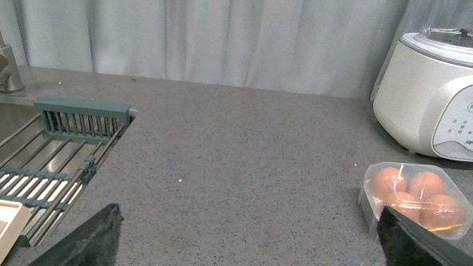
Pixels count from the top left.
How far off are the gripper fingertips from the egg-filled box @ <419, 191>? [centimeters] Roughly 36.3 cm
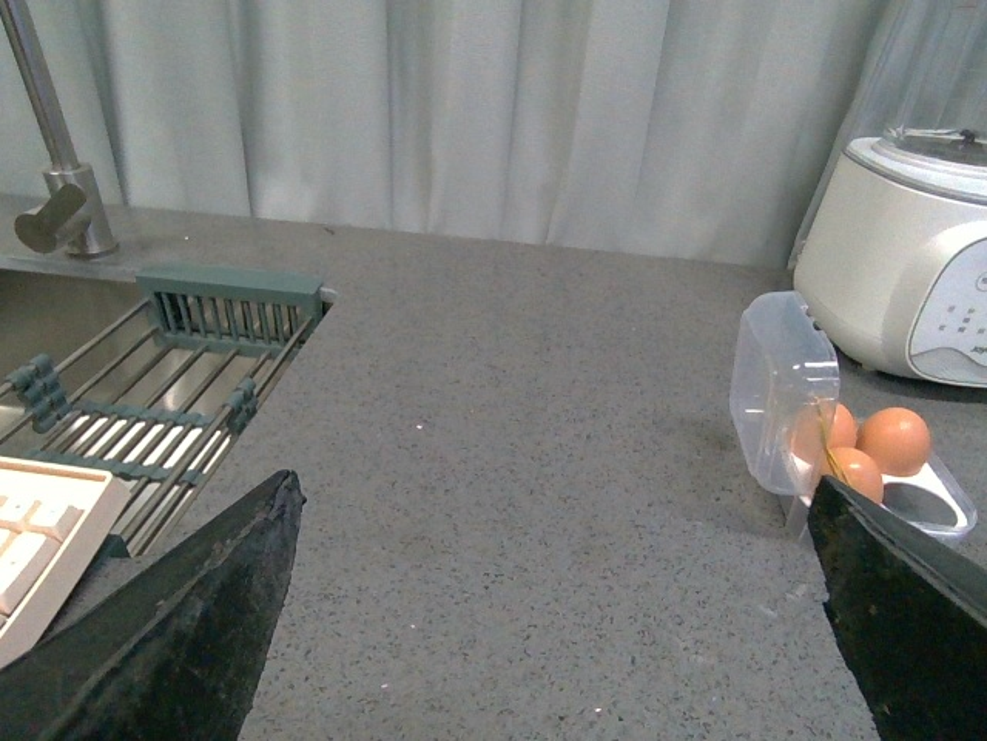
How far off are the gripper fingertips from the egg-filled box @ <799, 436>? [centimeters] Roughly 27.6 cm
